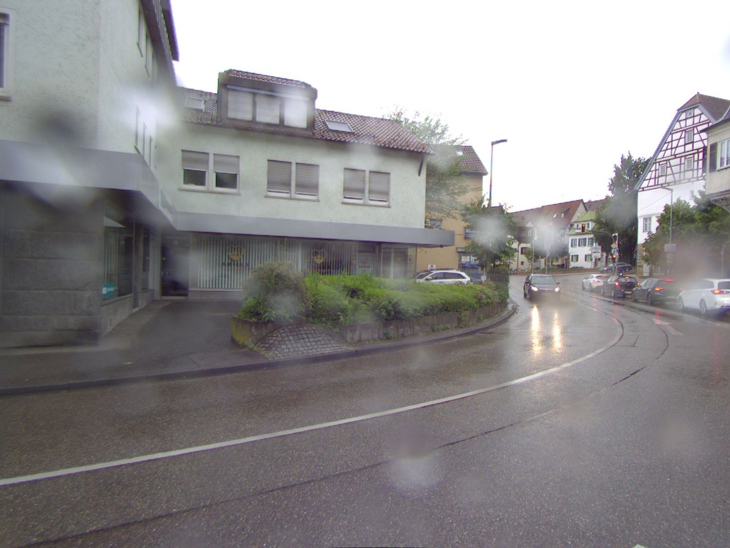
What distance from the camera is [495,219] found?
1965 cm

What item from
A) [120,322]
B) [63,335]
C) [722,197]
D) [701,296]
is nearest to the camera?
[63,335]

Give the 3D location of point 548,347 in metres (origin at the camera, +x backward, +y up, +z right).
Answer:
(-9.63, -1.55, 4.00)

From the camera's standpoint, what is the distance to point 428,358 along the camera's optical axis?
12.5 metres

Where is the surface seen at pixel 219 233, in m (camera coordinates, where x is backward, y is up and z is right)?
(-18.57, 1.59, -5.93)

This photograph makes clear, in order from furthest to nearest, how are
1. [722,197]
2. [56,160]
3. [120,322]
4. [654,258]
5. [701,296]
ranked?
[654,258] > [722,197] > [701,296] > [120,322] > [56,160]

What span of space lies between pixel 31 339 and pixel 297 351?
4.90 m

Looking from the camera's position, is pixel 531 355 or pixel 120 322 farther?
pixel 120 322

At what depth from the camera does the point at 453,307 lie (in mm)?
13835

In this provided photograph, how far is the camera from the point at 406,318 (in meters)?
11.6

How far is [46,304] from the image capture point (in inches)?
342

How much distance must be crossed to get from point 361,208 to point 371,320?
10.1 m

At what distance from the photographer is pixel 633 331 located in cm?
1184

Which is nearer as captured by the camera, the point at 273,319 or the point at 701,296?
the point at 273,319

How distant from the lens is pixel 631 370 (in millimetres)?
7129

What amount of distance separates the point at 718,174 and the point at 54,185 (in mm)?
28538

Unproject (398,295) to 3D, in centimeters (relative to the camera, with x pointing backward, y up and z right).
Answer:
(-1185, -54, 89)

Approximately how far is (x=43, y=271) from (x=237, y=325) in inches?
143

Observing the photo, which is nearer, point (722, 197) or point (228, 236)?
point (228, 236)

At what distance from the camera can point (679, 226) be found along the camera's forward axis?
132ft

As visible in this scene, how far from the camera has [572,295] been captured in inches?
1072

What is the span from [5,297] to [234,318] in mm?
4038

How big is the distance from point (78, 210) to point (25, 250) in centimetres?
113
